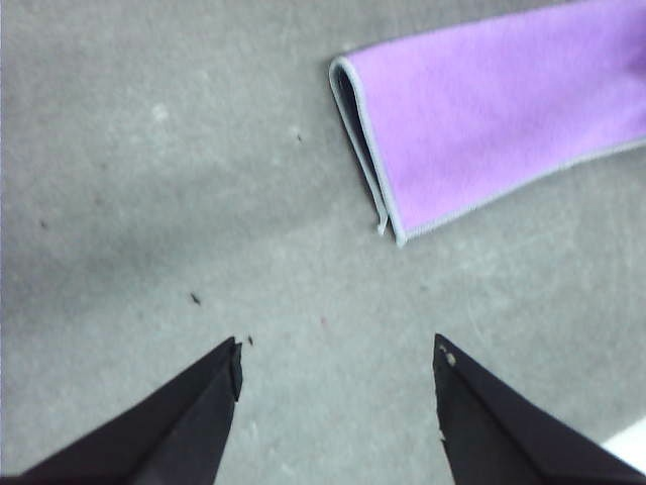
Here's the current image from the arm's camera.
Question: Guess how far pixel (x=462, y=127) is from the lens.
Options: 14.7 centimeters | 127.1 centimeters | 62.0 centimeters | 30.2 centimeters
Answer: 30.2 centimeters

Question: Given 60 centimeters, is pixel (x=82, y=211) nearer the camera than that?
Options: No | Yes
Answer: Yes

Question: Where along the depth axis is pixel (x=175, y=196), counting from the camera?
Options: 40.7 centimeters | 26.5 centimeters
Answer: 26.5 centimeters

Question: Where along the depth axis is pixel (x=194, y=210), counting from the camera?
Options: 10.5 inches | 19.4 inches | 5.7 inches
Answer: 10.5 inches

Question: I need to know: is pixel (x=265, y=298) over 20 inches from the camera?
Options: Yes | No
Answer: No

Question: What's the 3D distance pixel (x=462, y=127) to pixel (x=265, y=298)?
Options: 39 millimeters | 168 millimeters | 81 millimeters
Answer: 168 millimeters

